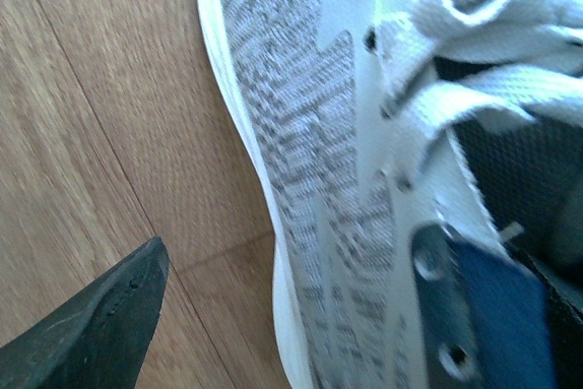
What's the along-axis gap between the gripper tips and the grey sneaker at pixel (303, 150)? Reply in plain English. The forward distance from the fingertips along the gripper's pointing direction to the grey sneaker at pixel (303, 150) is 0.9 centimetres.
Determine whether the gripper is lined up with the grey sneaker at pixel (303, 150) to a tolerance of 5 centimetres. Yes.
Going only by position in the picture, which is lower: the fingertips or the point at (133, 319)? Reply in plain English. In the picture, the point at (133, 319) appears lower than the fingertips.
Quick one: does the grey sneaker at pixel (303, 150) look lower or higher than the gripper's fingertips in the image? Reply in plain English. The grey sneaker at pixel (303, 150) is higher in the image.
